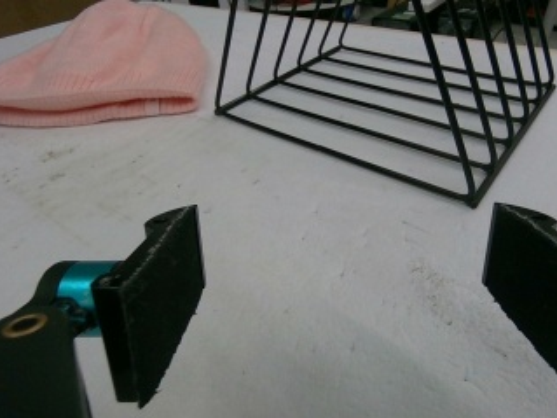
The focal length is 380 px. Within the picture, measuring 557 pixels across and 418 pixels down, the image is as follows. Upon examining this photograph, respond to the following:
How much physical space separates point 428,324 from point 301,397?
53 mm

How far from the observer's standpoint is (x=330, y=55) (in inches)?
13.87

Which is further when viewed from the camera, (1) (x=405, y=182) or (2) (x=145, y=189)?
(2) (x=145, y=189)

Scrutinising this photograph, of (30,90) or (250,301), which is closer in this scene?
(250,301)

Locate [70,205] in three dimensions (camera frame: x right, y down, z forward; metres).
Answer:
(-0.115, -0.002, 0.217)

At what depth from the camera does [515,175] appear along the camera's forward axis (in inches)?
7.58

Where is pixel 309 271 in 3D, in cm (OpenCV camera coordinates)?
(1.4, 2.7, 16.1)

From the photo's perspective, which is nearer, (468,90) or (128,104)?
(468,90)

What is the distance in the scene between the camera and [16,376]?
0.048 meters

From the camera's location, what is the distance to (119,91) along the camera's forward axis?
0.289 m

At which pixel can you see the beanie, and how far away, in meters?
(91, 67), 0.322 meters

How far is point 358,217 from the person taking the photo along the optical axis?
0.182 meters

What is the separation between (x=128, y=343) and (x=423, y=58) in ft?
1.121

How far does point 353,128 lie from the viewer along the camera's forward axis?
0.802ft

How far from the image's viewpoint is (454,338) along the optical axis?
0.129 meters

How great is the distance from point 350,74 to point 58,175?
22.9 cm

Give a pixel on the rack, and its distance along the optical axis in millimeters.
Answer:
(388,97), 277 millimeters

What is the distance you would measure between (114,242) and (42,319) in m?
0.138

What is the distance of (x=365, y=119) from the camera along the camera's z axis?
0.834 ft
